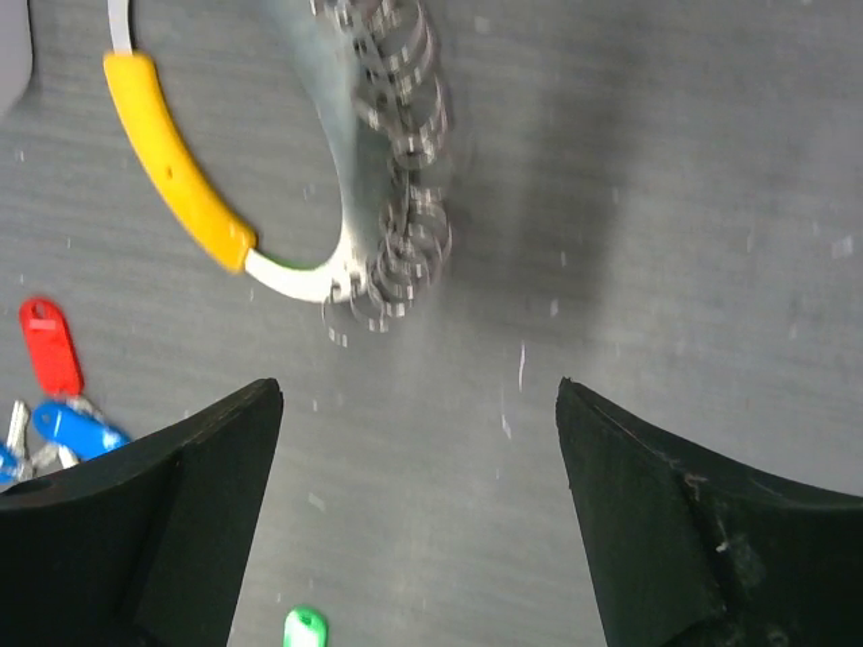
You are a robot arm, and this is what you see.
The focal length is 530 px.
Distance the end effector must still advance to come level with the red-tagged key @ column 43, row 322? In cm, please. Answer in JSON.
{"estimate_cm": 6.5}

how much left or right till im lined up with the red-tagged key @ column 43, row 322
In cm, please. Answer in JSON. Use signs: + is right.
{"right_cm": -16.2}

